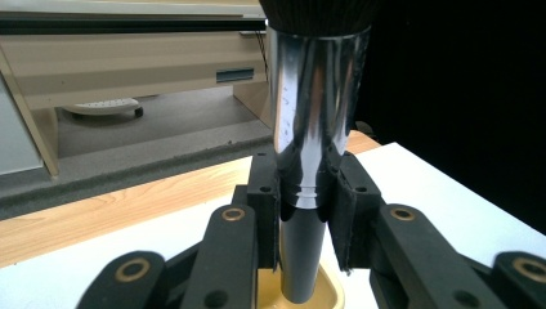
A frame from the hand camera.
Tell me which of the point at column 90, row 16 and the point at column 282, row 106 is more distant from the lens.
the point at column 90, row 16
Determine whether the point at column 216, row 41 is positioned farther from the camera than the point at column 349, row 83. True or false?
true
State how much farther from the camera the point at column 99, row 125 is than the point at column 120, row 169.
0.29 m
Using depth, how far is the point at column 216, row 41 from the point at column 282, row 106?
1.37 m
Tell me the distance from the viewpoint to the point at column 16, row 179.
1.23 m
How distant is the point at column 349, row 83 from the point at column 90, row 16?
1.01 m
